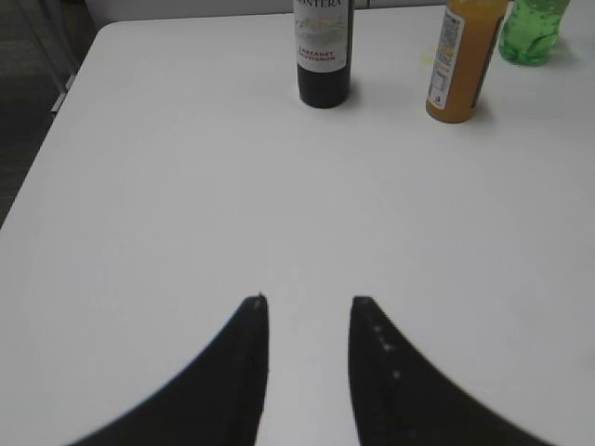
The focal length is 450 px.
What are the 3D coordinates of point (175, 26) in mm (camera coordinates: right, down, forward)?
(-184, -269, 675)

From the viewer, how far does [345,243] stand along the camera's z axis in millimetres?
406

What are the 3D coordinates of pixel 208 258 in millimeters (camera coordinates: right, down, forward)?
(-82, 44, 407)

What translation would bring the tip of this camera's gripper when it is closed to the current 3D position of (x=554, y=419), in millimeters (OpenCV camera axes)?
(166, 107, 184)

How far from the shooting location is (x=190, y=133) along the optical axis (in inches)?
20.42

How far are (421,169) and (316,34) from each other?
6.60 inches

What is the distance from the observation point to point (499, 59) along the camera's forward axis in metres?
0.558

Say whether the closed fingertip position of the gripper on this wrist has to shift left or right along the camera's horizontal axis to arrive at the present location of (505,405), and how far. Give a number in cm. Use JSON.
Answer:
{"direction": "right", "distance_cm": 13.7}

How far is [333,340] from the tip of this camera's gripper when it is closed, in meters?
0.241

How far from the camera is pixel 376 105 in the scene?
524 millimetres

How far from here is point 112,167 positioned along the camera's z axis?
0.492 metres

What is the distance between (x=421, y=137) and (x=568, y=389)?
0.268 meters

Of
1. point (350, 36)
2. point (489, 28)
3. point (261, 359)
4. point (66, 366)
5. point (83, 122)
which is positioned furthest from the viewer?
point (83, 122)

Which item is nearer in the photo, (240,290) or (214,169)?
(240,290)

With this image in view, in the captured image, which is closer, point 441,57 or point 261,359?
point 261,359

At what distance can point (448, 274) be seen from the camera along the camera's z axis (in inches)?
14.88

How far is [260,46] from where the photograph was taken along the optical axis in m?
0.621

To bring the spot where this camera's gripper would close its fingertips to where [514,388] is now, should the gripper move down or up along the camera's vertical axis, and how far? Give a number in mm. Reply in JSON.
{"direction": "down", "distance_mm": 92}

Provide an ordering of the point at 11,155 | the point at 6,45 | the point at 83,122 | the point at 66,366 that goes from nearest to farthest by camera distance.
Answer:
1. the point at 66,366
2. the point at 83,122
3. the point at 11,155
4. the point at 6,45

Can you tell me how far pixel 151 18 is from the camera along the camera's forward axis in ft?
2.274

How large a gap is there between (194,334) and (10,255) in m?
0.203

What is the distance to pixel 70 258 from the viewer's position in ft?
1.370

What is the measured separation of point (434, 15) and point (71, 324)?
58.1 cm

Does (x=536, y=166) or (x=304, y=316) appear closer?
(x=304, y=316)

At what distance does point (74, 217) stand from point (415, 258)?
326 millimetres

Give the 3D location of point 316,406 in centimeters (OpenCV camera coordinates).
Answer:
(1.1, 13.8, 32.1)
